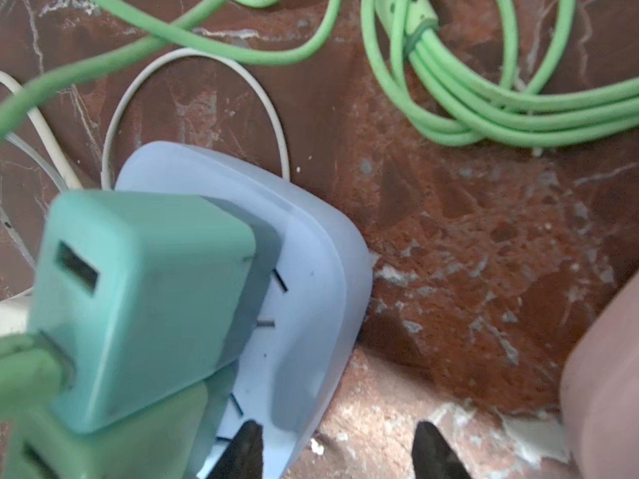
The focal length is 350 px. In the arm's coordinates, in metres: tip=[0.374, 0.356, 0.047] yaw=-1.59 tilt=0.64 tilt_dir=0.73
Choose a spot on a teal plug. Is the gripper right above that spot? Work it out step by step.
Teal plug: pixel (155, 267)
Going straight down, the gripper lands at: (372, 385)
Gap right in the picture: about -0.013 m
Gap up in the picture: about 0.046 m
Picture right, in the arm's axes = (cos(yaw), sin(yaw)) = (cos(-1.59), sin(-1.59)) = (-0.019, -1.000)
Picture up, in the arm's axes = (-sin(yaw), cos(yaw)) = (1.000, -0.019)
Move = gap right * picture right + gap up * picture up = -0.013 * (-0.019, -1.000) + 0.046 * (1.000, -0.019) = (0.046, 0.012) m
Target = tip + move = (0.374, 0.356) + (0.046, 0.012) = (0.420, 0.368) m
Length of the move = sqrt(0.046^2 + 0.012^2) = 0.048 m
Lined up (within 0.02 m)? 0.048 >= 0.02, so no
